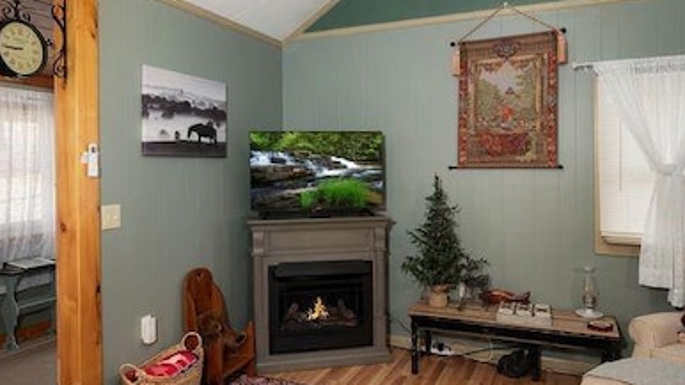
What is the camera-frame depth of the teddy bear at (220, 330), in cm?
328.5
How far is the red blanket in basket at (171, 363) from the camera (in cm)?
279.7
